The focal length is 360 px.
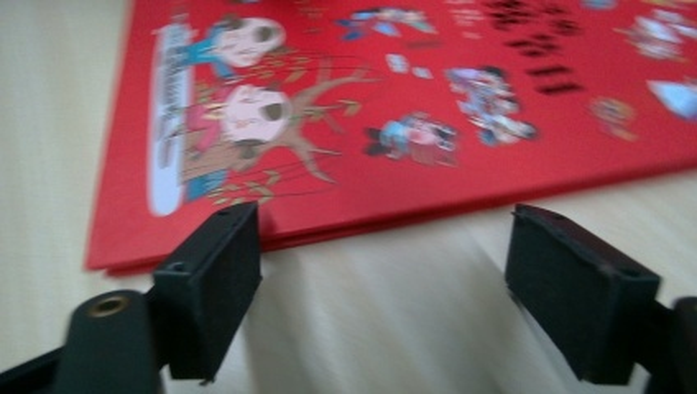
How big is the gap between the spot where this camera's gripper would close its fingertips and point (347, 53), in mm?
57

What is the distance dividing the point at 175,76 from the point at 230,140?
3.9 centimetres

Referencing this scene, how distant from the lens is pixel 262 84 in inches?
4.52

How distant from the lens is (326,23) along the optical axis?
0.131m

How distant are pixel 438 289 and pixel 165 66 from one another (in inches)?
4.64

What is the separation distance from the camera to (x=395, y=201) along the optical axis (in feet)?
0.307

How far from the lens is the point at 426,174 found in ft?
0.318

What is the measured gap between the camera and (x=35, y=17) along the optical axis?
0.541 ft

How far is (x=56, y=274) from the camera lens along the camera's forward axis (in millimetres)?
105

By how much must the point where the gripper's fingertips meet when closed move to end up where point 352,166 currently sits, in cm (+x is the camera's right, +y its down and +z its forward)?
(-0.8, -1.5, -1.4)

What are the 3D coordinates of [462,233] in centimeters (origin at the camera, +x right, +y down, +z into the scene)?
(3.2, 1.1, 10.1)

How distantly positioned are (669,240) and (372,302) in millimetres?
93

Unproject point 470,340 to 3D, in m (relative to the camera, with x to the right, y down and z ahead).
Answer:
(0.033, 0.039, 0.096)

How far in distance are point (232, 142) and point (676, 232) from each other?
13.7 cm

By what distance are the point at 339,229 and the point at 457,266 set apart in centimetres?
3.9

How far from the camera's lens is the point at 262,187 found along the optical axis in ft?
0.317

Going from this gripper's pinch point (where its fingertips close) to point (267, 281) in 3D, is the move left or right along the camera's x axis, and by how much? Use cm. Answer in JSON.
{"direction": "left", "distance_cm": 3.2}

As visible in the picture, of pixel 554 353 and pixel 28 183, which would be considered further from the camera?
pixel 28 183

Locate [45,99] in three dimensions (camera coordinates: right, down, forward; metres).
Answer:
(-0.119, -0.038, 0.140)

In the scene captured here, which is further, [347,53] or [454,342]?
[347,53]

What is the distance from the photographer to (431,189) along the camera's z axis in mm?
95

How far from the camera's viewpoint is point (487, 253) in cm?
10.7

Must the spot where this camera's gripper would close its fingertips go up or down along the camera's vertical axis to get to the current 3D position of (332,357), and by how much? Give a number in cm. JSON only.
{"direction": "down", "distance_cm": 3.6}

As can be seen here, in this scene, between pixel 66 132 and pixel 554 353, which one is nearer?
pixel 554 353

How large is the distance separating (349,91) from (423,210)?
45 mm
